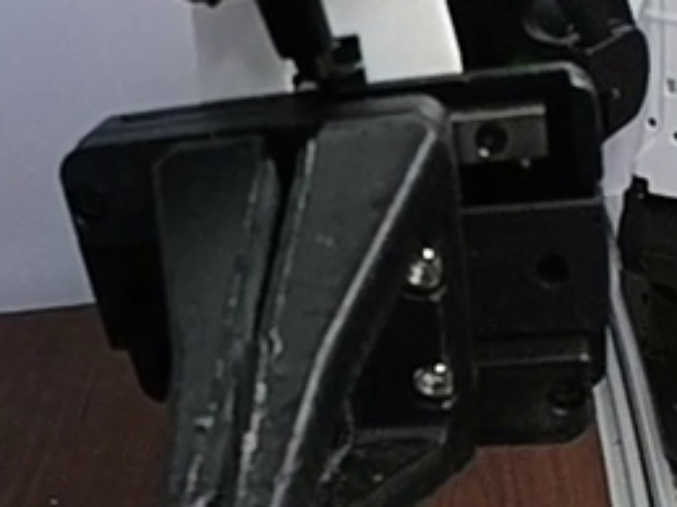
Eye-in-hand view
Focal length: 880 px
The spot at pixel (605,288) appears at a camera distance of 0.152 meters.
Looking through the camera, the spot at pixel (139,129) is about 0.157 meters away.
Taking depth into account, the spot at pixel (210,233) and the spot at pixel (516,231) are 0.056 meters apart.
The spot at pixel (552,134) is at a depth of 0.155 meters.
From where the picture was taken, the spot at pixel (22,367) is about 0.748 meters away.
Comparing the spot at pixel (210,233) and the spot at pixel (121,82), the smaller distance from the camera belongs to the spot at pixel (210,233).
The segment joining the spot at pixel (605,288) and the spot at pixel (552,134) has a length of 0.029 meters.
